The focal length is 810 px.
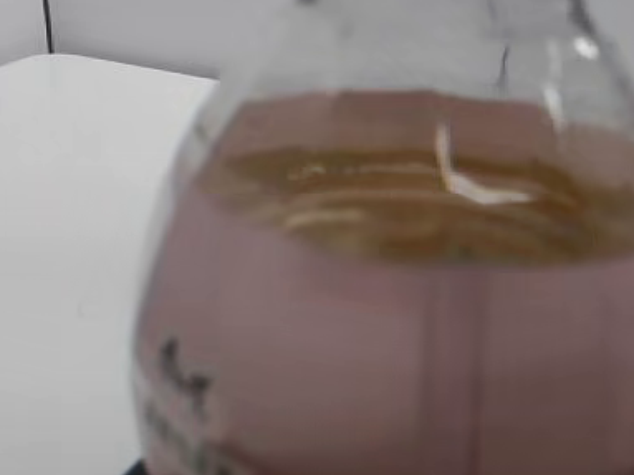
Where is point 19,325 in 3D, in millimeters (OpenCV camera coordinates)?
(-116, 34, 329)

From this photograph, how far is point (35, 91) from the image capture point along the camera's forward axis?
58.6 cm

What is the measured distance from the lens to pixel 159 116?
0.561 m

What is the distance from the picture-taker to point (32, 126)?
0.526m

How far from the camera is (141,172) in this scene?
474 mm

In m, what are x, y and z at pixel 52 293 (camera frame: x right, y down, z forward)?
(-0.110, 0.024, 0.352)

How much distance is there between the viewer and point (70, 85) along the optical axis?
0.606m

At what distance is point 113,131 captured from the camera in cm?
53.0

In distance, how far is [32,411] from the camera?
28.4 cm

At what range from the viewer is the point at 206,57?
2.093 ft

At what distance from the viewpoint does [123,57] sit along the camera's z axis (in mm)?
673

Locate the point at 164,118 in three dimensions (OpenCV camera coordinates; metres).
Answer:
(-0.101, -0.080, 0.557)
